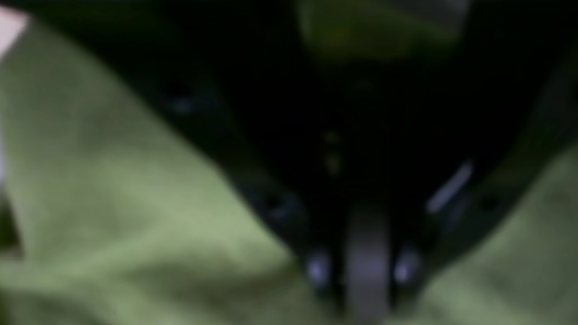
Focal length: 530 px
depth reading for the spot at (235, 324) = 0.13 meters
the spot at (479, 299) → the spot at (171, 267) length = 0.07 meters
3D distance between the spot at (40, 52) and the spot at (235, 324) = 0.08 meters
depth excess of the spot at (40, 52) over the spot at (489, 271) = 0.04 meters
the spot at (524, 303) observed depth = 0.10 meters
